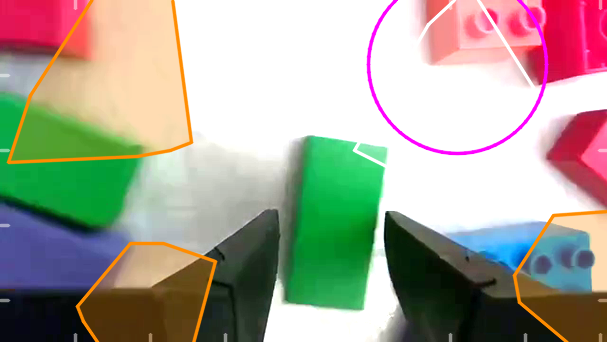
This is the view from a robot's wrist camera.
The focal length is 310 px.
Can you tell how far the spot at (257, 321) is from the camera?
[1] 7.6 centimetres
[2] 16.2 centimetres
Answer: [1]
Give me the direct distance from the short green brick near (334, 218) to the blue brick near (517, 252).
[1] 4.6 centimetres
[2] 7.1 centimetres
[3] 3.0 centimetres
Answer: [2]
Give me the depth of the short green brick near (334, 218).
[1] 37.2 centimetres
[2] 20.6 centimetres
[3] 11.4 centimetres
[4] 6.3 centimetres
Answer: [3]
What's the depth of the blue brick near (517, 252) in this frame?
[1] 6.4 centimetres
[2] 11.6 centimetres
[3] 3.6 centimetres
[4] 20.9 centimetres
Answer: [2]
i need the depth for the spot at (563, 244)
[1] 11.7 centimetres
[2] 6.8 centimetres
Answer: [1]
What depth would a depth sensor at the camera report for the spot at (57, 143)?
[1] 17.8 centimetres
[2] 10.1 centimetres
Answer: [2]
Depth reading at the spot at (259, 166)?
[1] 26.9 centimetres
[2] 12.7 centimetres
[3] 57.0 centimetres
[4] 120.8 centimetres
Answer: [2]
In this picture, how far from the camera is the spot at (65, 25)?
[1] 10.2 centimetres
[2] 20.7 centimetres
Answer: [1]
